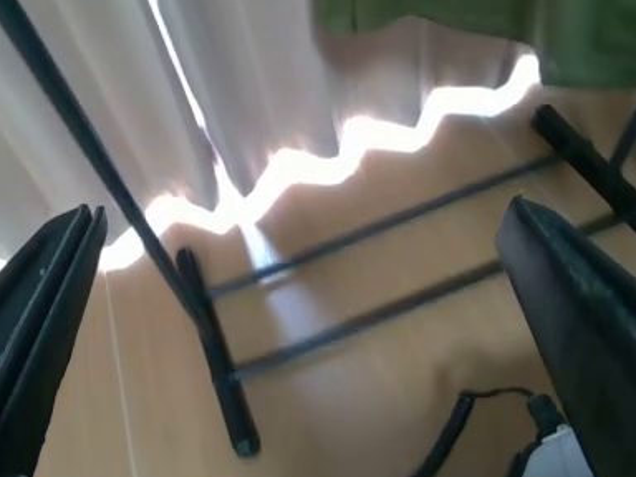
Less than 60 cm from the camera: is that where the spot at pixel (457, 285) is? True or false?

False

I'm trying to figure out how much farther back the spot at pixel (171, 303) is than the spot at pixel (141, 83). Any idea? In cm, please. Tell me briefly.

Something like 19.4 cm.

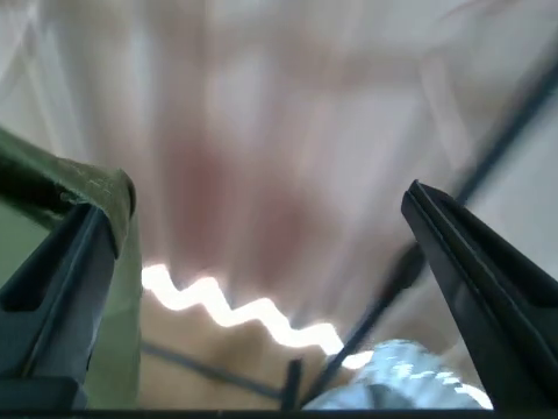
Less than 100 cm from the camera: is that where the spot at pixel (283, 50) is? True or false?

True

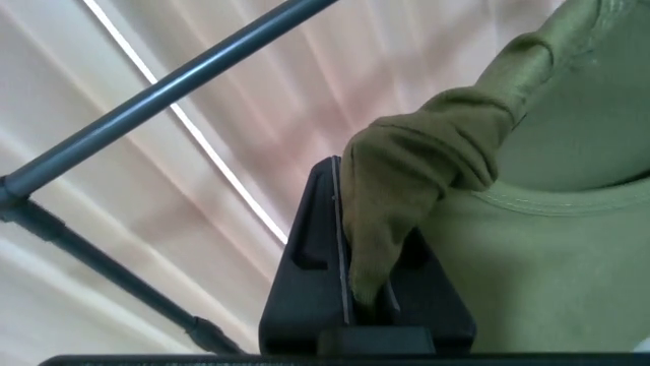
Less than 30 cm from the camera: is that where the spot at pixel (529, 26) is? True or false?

False

